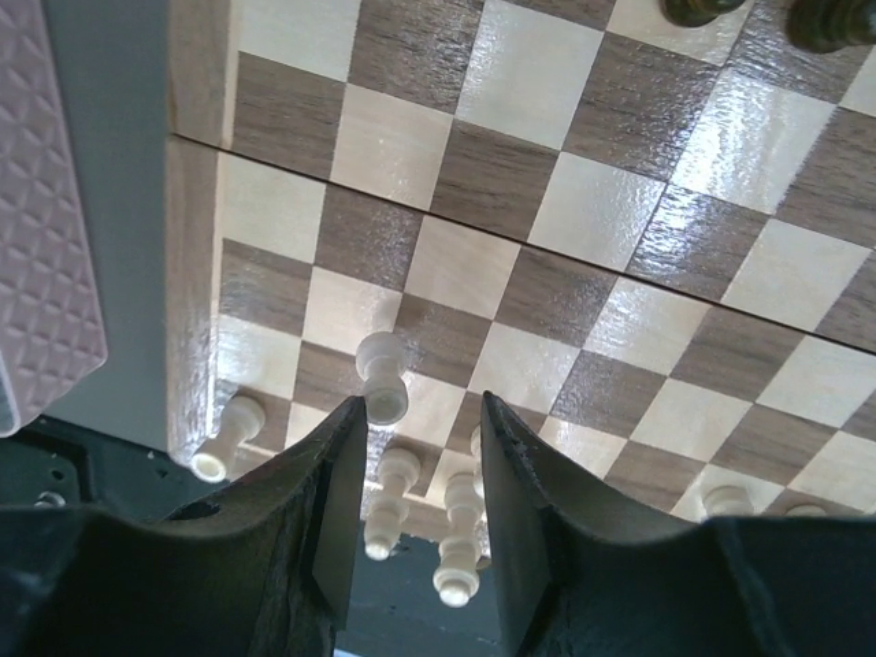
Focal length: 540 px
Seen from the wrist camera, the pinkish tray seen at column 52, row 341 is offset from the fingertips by 14.3 cm left.
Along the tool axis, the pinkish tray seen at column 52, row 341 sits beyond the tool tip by 4.8 cm.
